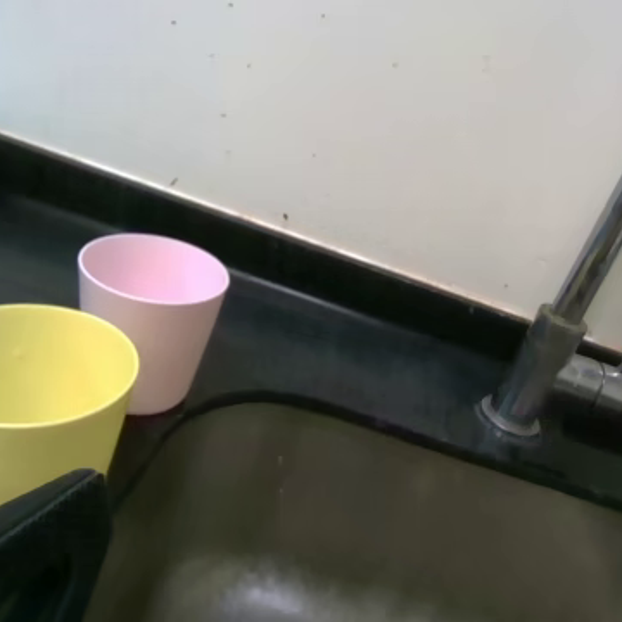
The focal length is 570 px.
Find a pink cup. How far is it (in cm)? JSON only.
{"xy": [152, 282], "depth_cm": 34.1}
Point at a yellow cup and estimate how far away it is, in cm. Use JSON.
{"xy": [18, 370], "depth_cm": 24.7}
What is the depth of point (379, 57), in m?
0.44
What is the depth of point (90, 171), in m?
0.49
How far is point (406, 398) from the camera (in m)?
0.43
